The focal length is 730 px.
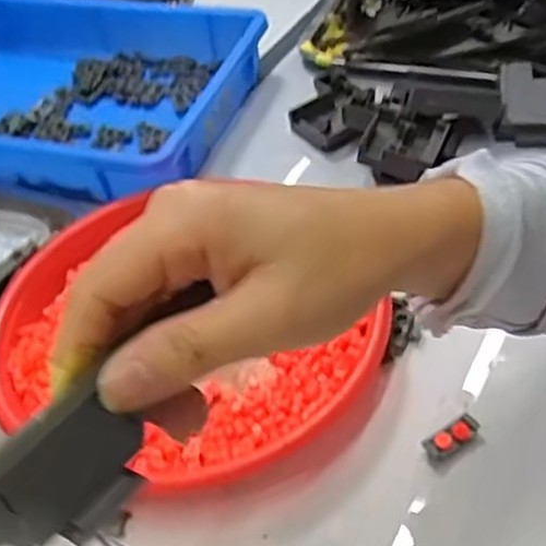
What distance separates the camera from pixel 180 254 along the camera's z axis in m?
0.21

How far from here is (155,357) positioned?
0.21m

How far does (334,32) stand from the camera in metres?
0.78

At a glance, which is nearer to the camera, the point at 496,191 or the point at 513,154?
the point at 496,191

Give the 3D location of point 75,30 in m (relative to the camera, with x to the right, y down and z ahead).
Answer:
(-0.211, -0.261, 0.797)

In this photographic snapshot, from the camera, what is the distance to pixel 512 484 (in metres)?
0.40

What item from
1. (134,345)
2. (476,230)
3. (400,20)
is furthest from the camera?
(400,20)

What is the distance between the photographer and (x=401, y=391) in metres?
0.45

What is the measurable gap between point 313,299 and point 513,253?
9.5 centimetres

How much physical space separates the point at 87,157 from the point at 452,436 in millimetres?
333

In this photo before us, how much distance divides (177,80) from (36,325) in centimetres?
32.6

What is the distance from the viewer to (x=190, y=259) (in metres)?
0.21

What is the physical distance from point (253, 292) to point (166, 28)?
0.61 m

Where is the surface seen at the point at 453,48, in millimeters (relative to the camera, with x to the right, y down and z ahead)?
(167, -206, 671)

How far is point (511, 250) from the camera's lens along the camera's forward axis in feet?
0.89

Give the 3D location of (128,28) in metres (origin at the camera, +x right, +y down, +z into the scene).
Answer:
(-0.151, -0.255, 0.773)

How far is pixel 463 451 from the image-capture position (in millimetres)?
411

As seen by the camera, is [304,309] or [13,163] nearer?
[304,309]

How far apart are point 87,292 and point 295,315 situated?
6.0 cm

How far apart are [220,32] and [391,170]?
0.27 m

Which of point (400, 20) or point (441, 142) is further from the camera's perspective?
point (400, 20)

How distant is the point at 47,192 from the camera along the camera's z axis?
0.62 metres

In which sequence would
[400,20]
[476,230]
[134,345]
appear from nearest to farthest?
[134,345] < [476,230] < [400,20]
